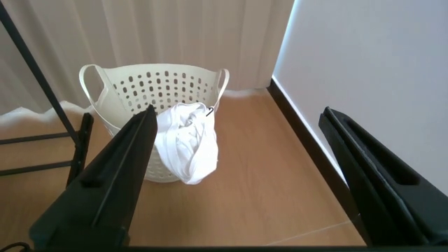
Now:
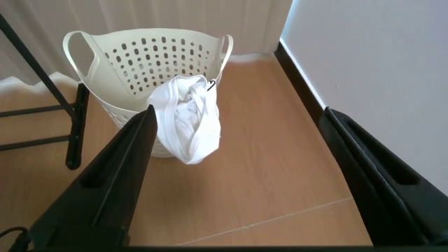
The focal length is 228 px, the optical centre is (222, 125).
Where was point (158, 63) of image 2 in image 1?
[160, 94]
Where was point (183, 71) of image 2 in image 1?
[183, 102]
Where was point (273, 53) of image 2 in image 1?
[266, 88]
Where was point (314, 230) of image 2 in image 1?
out of view
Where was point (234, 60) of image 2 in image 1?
[230, 95]
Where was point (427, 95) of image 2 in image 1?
[402, 121]
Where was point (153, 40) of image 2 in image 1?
[157, 73]
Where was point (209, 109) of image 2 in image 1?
[208, 133]
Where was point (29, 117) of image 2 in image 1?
[34, 143]
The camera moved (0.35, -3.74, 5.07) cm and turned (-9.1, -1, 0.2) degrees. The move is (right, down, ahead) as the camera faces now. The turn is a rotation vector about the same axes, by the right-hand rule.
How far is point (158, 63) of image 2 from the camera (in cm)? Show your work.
Same point in image 1: (160, 94)
Lens distortion: small
Corrected for the turn = (160, 94) rotated by (9.1, 1, -0.2) degrees = (162, 56)
Parallax in y = 56 − 63 = -7 px, too small to triangulate
Depth ≈ 85.8 cm
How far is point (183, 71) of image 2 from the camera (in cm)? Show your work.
Same point in image 1: (183, 102)
Lens distortion: small
Corrected for the turn = (183, 102) rotated by (9.1, 1, -0.2) degrees = (186, 65)
Parallax in y = 65 − 71 = -6 px, too small to triangulate
Depth ≈ 90.1 cm
